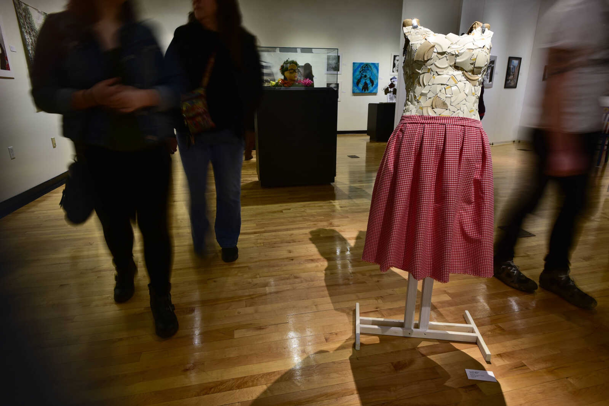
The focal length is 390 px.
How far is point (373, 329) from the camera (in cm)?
173.1
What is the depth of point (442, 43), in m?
1.28
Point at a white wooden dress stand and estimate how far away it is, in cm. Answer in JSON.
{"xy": [422, 323], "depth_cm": 168.5}
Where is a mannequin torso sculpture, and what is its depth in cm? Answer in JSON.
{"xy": [437, 165], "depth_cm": 134.5}
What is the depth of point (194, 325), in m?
1.79
